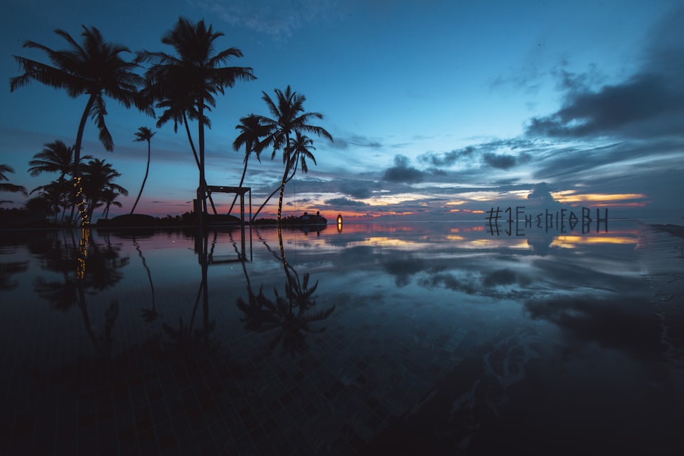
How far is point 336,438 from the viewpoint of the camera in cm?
155

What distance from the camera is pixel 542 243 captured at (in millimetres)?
11776

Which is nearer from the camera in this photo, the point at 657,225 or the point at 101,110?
the point at 101,110

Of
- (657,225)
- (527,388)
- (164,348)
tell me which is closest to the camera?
(527,388)

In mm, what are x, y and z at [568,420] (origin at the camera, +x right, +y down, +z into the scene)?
(1350, 1148, 1571)

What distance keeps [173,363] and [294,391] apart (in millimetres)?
1085

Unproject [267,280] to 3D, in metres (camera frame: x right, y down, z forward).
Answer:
(-1.38, 0.99, 4.85)

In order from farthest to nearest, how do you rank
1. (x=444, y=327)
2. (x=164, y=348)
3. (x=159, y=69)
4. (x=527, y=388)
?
(x=159, y=69) → (x=444, y=327) → (x=164, y=348) → (x=527, y=388)

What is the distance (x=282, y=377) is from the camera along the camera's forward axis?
6.62 ft

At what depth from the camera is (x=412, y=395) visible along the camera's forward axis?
1.85 m

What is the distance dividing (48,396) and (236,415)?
1.31 metres

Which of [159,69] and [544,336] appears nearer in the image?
[544,336]

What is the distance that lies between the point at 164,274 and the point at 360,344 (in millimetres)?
4621

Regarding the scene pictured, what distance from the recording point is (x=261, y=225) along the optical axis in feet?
112

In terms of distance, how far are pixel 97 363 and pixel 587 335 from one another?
446 cm

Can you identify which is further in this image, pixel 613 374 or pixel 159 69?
pixel 159 69

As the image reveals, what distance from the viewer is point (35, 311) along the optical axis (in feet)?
10.5

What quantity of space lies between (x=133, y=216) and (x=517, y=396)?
3520cm

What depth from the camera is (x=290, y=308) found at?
343 centimetres

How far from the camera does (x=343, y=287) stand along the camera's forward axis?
4435 mm

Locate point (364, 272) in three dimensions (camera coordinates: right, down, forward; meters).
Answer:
(0.48, 0.96, 5.58)

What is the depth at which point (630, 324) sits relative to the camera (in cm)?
288

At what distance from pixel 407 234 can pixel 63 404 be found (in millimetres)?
19236
